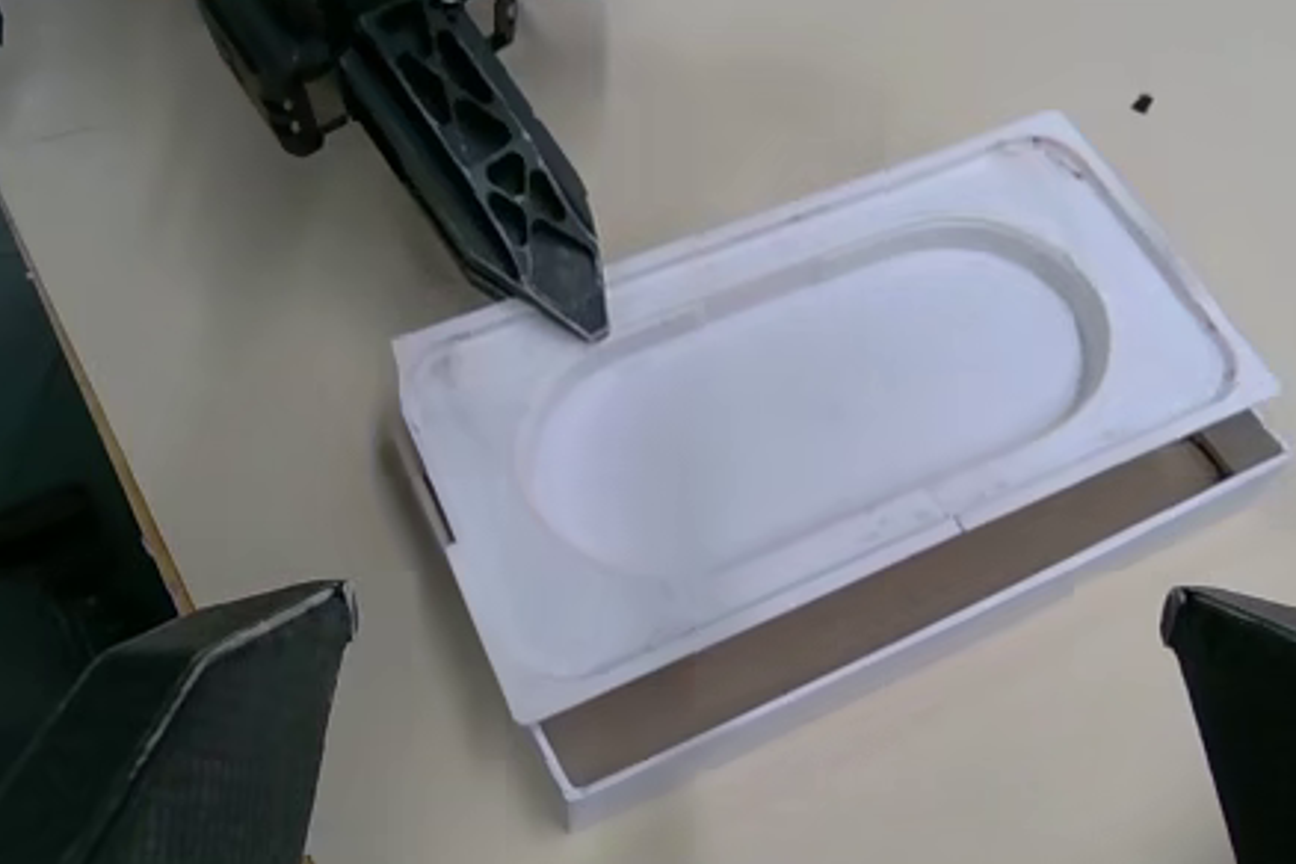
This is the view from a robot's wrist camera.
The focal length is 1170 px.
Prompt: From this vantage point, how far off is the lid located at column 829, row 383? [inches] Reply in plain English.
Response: From the viewpoint of this photo, the lid located at column 829, row 383 is 9.7 inches away.

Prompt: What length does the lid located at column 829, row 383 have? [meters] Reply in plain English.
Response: Lengthwise, the lid located at column 829, row 383 comes in at around 0.167 meters.

